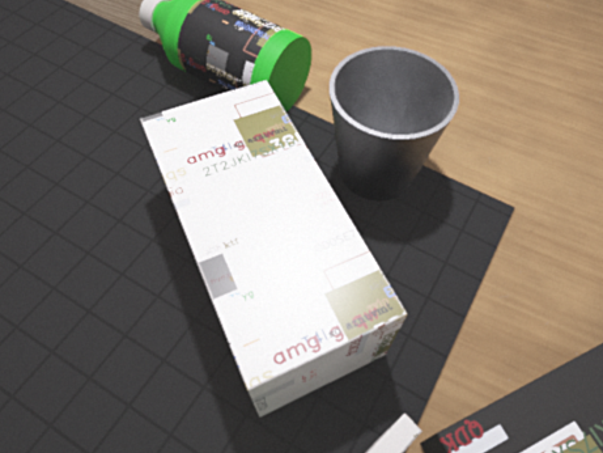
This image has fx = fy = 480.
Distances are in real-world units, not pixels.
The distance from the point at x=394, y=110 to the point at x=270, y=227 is 15.8 cm.
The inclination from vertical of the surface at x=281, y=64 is 2°.
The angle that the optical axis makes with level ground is 59°.
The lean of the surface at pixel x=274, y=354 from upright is 90°.
